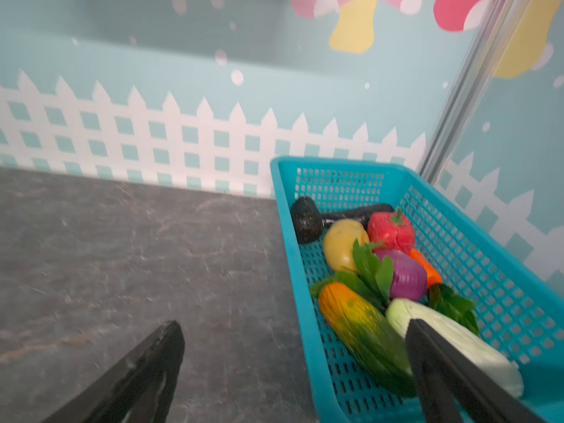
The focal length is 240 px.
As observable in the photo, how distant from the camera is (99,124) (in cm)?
46.1

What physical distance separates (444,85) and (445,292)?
33.8cm

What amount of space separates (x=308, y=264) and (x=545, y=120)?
352mm

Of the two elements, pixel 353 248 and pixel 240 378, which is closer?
pixel 240 378

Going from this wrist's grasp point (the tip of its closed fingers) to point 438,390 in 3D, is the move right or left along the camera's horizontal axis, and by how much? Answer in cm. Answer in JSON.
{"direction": "right", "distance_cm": 4.6}

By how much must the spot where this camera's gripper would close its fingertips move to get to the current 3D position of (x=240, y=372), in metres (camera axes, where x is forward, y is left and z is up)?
(0.146, 0.044, -0.102)

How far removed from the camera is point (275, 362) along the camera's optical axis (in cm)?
25.1

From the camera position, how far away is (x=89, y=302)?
28.1 cm

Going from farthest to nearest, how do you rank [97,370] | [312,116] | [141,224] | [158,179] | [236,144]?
1. [158,179]
2. [236,144]
3. [312,116]
4. [141,224]
5. [97,370]

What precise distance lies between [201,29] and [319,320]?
442 mm

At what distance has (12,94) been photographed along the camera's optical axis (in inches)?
17.20

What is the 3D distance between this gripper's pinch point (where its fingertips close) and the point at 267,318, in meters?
0.205

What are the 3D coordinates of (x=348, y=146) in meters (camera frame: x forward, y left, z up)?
(0.471, -0.136, 0.125)

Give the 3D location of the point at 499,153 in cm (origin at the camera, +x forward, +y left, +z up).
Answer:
(33.7, -32.9, 8.2)

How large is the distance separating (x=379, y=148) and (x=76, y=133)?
0.596 m

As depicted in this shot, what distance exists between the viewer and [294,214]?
1.205 ft

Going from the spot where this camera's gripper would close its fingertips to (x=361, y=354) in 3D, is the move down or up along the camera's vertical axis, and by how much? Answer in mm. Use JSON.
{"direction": "down", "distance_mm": 88}

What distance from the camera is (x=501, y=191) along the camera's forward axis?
33.1 cm

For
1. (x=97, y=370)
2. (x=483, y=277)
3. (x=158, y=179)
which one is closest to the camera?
(x=97, y=370)

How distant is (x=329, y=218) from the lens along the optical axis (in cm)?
41.0

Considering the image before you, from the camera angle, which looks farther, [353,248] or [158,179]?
[158,179]

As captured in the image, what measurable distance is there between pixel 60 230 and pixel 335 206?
429 millimetres

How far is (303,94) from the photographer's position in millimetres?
422

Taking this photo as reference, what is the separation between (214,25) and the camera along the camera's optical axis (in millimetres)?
373

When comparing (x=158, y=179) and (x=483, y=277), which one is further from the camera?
(x=158, y=179)

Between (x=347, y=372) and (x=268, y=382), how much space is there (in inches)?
3.23

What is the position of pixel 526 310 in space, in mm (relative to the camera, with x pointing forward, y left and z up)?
(237, -256, -97)
